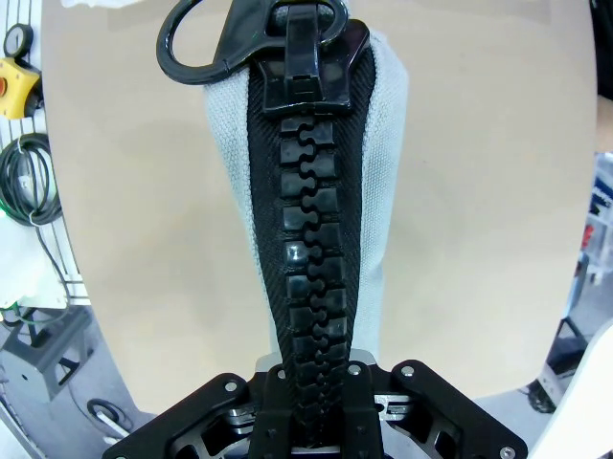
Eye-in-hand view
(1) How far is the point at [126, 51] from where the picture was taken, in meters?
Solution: From the viewpoint of this photo, the point at [126, 51] is 0.258 meters away.
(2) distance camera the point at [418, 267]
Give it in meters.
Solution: From the lens, the point at [418, 267] is about 0.339 meters away.
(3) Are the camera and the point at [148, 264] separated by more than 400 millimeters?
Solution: nope
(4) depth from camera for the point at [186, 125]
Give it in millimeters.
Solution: The point at [186, 125] is at a depth of 287 millimeters.
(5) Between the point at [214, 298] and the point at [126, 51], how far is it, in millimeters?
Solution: In the real scene, the point at [126, 51] and the point at [214, 298] are separated by 263 millimeters, point to point.
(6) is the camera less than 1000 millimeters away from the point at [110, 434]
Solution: nope
